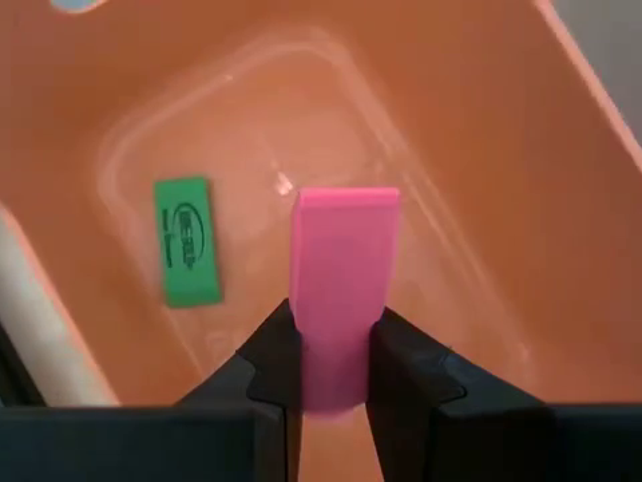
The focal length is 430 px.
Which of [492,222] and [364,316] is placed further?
[492,222]

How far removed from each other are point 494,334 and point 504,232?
0.043 meters

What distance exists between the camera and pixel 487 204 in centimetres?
15.3

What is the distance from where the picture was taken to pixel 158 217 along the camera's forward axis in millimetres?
160

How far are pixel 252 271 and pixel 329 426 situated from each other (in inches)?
2.60

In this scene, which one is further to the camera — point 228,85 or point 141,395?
point 228,85

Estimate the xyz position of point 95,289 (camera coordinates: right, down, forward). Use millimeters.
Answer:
(-70, 15, 129)

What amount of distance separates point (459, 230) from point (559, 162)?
0.182ft

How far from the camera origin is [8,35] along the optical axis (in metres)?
0.101

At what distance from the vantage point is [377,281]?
0.269 ft

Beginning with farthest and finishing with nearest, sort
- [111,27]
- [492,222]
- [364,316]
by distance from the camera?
[492,222] → [111,27] → [364,316]

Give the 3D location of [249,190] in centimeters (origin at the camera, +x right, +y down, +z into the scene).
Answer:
(-2.8, -1.9, 16.7)

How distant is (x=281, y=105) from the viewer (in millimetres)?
168

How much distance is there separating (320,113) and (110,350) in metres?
0.112

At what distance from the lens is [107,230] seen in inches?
6.25

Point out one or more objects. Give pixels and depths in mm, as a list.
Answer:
- pink eraser (344, 261): 80 mm
- green eraser (186, 241): 160 mm

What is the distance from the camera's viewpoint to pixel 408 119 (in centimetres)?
16.6

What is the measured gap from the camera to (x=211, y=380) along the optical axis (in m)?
0.064
